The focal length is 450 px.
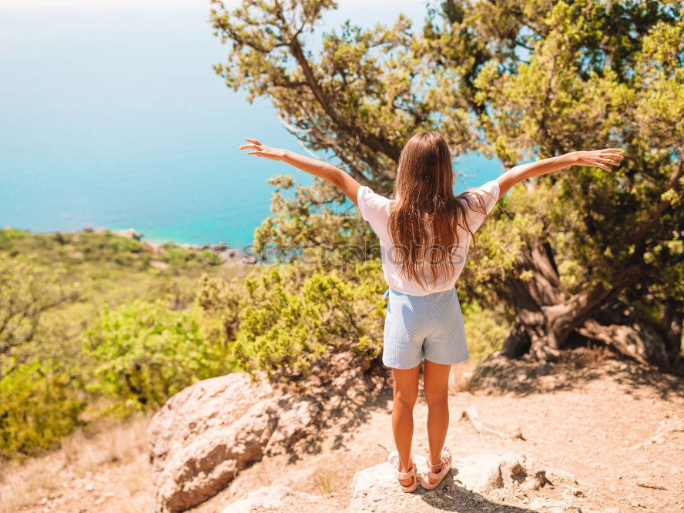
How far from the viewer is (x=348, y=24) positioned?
283 inches

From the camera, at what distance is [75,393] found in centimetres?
1001

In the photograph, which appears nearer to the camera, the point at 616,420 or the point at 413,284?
the point at 413,284

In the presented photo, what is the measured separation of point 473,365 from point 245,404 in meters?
3.71

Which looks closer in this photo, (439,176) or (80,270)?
(439,176)

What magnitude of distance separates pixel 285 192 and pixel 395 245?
19.8ft

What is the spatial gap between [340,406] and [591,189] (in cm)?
435

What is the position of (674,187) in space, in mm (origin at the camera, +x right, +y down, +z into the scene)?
(4068, -844, 5637)

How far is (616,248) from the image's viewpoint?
253 inches

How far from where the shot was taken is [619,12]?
6545 mm

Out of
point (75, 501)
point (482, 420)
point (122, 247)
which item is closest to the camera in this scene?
point (482, 420)

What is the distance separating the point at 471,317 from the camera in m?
15.7

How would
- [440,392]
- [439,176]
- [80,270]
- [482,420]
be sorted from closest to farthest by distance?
[439,176]
[440,392]
[482,420]
[80,270]

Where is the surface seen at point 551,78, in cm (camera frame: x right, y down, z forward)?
(244, -208, 534)

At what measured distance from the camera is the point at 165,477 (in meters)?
4.84

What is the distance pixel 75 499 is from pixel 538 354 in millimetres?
7254

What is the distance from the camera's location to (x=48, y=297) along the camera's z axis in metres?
11.6

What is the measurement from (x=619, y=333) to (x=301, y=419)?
5781 mm

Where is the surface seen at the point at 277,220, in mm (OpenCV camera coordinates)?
(-1081, -600, 7586)

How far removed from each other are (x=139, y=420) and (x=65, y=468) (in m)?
1.37

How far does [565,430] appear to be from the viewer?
4.80m

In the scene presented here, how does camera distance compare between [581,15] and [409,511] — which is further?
[581,15]

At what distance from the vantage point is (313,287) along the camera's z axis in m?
5.03
